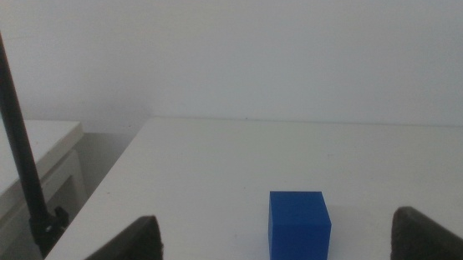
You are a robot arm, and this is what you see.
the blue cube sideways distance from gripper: 2.2 cm to the right
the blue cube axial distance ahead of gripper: 17.0 cm
